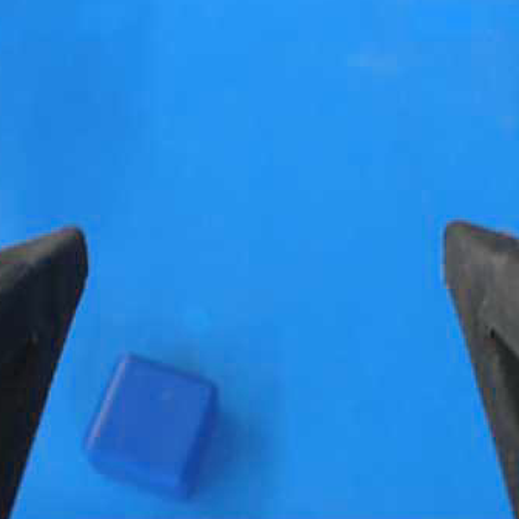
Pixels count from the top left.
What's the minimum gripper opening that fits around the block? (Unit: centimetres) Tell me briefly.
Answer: 4.7 cm, roughly.
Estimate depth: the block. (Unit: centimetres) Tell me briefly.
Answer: Roughly 37.1 cm.
